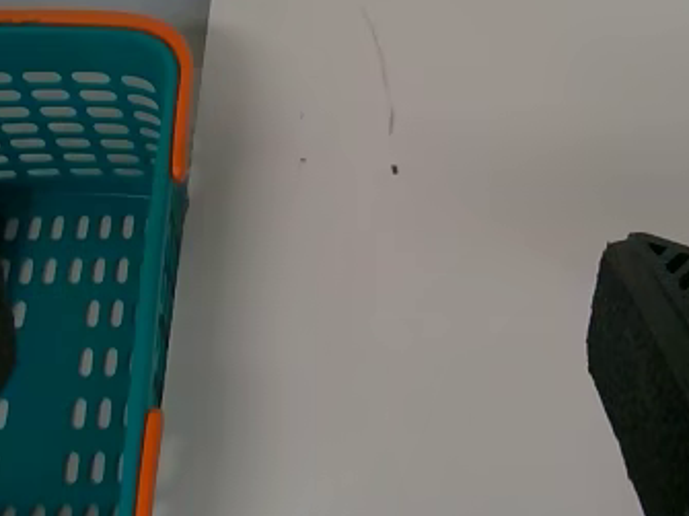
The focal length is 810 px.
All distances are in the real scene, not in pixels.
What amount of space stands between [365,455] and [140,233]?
29.2 cm

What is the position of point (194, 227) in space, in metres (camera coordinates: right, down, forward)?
(-0.090, -0.019, 0.484)

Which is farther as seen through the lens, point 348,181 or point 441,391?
point 348,181

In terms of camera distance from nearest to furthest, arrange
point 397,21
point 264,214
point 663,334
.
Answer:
1. point 663,334
2. point 264,214
3. point 397,21

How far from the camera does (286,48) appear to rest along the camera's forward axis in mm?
533

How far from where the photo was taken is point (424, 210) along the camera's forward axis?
1.597ft

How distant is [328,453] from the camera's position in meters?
0.434

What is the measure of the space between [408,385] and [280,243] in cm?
11.2

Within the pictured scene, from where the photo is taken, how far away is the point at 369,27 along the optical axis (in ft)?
1.766

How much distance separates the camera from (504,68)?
1.725 ft

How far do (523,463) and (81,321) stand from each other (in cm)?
34.5

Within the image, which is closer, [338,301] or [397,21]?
[338,301]

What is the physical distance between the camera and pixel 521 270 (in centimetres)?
47.2

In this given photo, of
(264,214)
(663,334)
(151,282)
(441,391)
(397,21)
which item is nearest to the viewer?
(663,334)

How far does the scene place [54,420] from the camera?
0.580 meters

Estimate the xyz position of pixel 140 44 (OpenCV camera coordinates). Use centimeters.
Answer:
(-12.5, -13.1, 48.3)

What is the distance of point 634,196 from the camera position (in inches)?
19.29

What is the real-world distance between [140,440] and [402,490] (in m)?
0.138

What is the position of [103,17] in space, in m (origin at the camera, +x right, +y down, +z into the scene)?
(-0.149, -0.149, 0.487)

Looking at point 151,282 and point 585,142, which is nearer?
point 151,282

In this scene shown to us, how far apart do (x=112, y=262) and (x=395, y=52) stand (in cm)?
27.3

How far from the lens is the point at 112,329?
0.605 m

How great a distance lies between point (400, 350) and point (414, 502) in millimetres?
80
